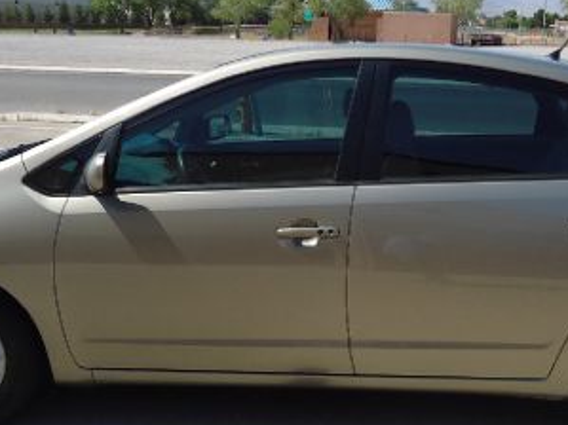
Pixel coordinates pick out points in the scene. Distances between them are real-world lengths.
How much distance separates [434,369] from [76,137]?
1.79 meters

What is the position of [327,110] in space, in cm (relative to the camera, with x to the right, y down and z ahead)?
(19, -43, 400)

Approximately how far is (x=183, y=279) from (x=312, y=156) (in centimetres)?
74

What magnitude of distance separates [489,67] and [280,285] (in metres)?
1.26

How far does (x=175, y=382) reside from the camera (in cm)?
415

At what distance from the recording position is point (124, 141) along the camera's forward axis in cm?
404

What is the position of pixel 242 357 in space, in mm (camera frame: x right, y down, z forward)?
(-176, 616, 4003)

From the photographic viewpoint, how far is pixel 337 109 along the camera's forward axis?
13.1ft

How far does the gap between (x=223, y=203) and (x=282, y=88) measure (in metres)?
0.56

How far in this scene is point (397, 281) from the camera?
12.4 feet

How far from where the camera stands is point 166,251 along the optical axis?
3.92 metres

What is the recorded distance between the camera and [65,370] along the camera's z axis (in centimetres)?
416

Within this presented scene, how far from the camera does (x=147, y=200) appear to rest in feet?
13.0

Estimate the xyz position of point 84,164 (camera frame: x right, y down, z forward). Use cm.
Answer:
(-83, -20, 405)

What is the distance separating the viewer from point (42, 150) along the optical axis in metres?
4.15

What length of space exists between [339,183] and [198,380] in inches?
41.9

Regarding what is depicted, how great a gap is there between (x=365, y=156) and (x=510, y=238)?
68 cm

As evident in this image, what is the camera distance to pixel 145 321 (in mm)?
4019
